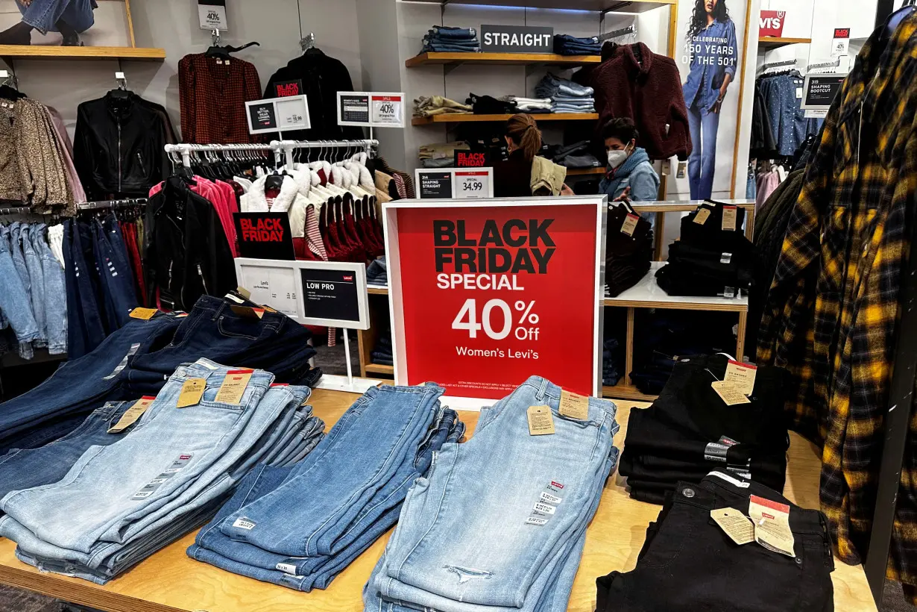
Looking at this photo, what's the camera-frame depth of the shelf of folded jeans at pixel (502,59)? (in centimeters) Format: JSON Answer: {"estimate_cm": 406.3}
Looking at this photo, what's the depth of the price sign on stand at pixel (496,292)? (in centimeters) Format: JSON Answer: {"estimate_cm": 193.7}
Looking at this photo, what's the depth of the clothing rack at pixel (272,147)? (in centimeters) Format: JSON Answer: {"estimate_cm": 360.6}
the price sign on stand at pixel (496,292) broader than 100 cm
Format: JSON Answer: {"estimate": false}
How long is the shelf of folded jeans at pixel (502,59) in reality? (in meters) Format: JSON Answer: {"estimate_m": 1.038}
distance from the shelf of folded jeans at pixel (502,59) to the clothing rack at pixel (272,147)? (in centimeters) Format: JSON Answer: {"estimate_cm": 131.3}
